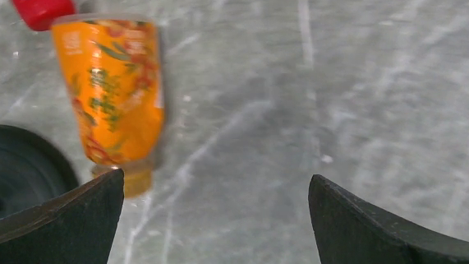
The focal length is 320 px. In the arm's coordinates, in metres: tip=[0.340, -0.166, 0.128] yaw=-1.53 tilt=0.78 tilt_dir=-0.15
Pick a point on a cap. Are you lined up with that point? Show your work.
Cap: pixel (43, 1)
Where the gripper would land if lowered vertically: (198, 146)
Error right in the picture ≈ -0.093 m
Error up in the picture ≈ 0.093 m
Picture right, in the arm's axes = (cos(yaw), sin(yaw)) = (cos(-1.53), sin(-1.53)) = (0.041, -0.999)
Picture up, in the arm's axes = (-sin(yaw), cos(yaw)) = (0.999, 0.041)
Move = error right × picture right + error up × picture up = -0.093 × (0.041, -0.999) + 0.093 × (0.999, 0.041) = (0.089, 0.097) m
Target = tip + move = (0.340, -0.166) + (0.089, 0.097) = (0.429, -0.069) m
Distance to move = √(0.089² + 0.097²) = 0.132 m
Lined up (within 0.02 m)? 0.132 ≥ 0.02, so no
